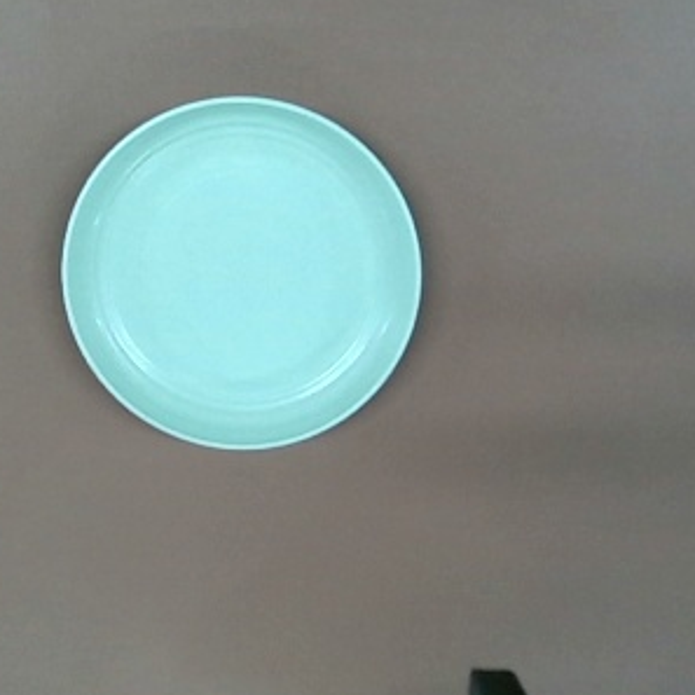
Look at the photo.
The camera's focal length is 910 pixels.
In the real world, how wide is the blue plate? around 19.7 cm
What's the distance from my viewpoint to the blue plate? around 51.6 cm
